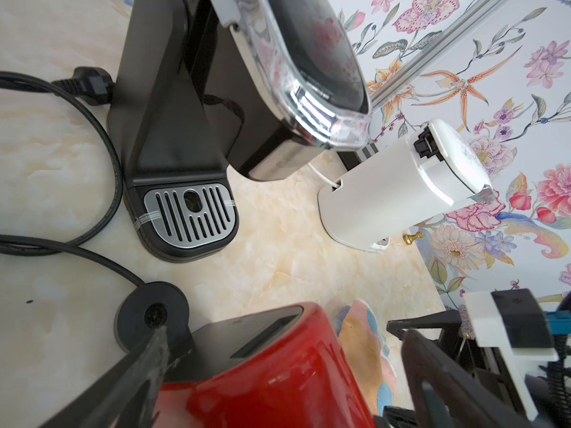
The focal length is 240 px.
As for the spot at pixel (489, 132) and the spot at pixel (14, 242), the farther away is the spot at pixel (489, 132).
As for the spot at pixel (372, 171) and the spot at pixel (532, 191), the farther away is the spot at pixel (532, 191).
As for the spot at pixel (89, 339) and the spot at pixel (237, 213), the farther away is the spot at pixel (237, 213).
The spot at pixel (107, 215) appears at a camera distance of 9 inches.
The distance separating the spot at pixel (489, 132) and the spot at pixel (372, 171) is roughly 19 inches.
